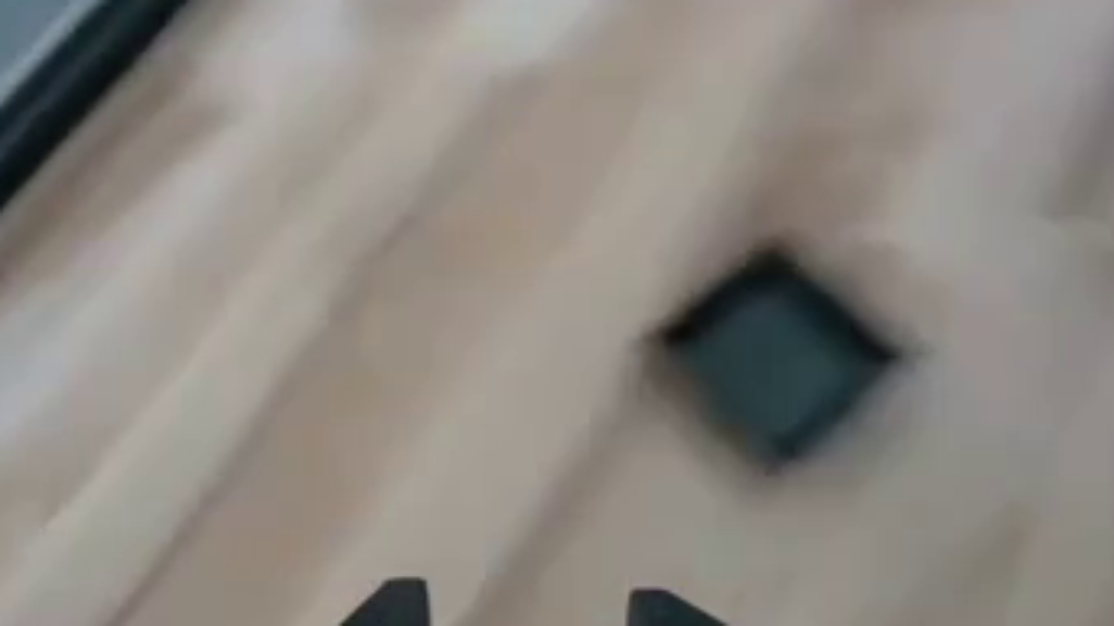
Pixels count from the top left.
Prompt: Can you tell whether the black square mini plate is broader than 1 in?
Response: Yes

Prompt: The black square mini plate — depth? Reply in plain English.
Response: Roughly 13.6 in from the viewpoint.

